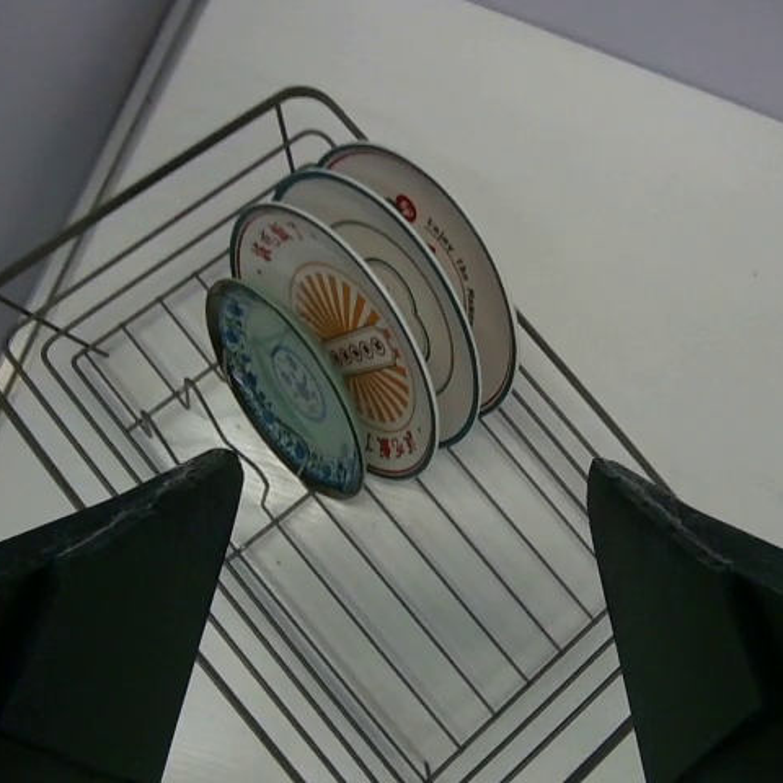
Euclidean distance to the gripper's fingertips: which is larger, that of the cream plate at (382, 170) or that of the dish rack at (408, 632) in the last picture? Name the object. dish rack
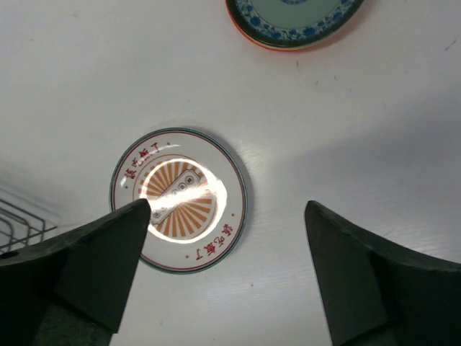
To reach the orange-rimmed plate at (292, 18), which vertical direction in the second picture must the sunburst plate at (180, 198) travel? up
